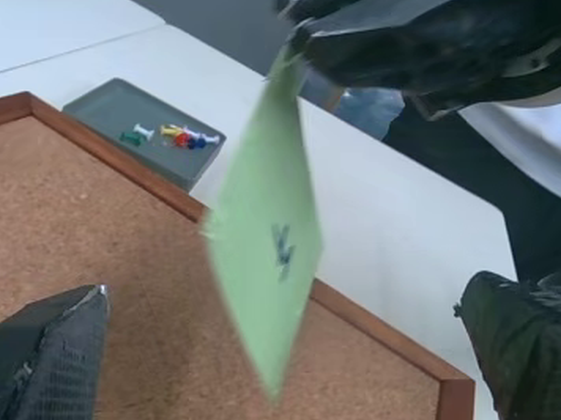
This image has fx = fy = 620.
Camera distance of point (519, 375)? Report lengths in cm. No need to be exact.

9 cm

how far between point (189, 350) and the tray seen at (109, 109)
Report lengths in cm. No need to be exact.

22 cm

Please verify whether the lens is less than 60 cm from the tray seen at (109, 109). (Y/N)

Y

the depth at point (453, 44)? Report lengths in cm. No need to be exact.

12 cm

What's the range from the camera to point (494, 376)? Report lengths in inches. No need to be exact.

4 in

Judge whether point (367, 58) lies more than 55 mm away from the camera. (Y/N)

Y

